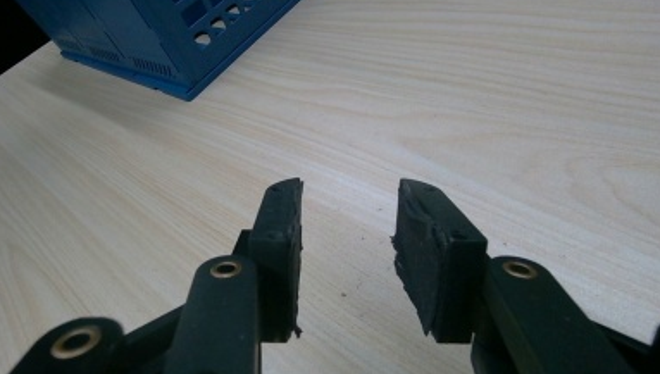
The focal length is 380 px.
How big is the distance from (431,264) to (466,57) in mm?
191

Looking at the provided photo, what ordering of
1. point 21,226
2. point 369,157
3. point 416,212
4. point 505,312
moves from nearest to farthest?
point 505,312 < point 416,212 < point 369,157 < point 21,226

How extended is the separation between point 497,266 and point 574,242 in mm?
100

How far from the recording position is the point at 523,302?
6.3 centimetres

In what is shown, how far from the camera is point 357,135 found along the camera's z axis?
0.215m

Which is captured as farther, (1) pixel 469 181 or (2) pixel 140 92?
(2) pixel 140 92

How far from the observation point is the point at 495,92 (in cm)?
20.8

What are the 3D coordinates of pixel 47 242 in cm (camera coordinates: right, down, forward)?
(-17.6, 3.4, 22.6)

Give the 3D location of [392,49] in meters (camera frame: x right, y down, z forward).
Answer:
(0.042, -0.094, 0.257)

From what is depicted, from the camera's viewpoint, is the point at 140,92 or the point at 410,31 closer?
the point at 410,31

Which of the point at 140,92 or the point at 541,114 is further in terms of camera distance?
the point at 140,92

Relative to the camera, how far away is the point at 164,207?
218 mm

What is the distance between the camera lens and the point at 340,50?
0.271m

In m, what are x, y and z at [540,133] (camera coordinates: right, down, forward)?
(0.101, -0.026, 0.184)

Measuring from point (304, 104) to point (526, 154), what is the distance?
133 mm

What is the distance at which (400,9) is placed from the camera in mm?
285

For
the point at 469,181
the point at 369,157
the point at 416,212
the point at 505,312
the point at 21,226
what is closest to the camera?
the point at 505,312

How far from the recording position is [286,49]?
293mm

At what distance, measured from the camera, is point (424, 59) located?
0.791 feet

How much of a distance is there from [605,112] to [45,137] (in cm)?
39.4

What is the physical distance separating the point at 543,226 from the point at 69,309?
0.231m

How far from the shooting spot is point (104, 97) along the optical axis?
0.323 m

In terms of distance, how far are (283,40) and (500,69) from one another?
0.551 ft
